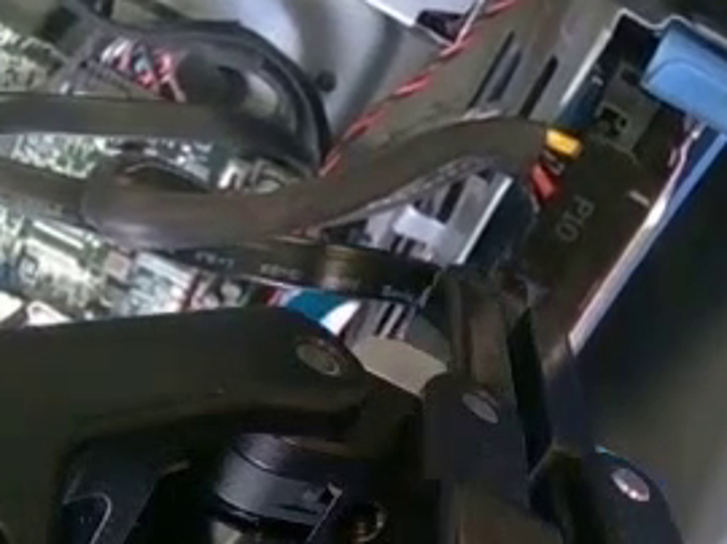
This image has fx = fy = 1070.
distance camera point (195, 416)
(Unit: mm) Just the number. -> 97
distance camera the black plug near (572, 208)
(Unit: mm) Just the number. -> 156
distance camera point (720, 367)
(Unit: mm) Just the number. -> 223
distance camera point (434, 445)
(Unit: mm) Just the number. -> 106
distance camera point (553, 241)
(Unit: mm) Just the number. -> 158
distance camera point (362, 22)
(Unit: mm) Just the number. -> 295
